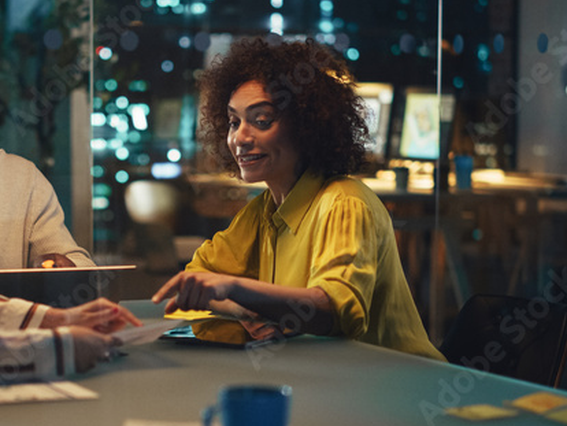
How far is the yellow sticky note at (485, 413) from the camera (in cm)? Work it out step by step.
Endpoints: (445, 412), (517, 412)
Actual size: about 9.7 cm
Apparent size = 517 - 445 = 72 px
Focal length: about 1250 px
Depth = focal length * actual size / apparent size = 1250 * 9.7 / 72 = 168.4 cm
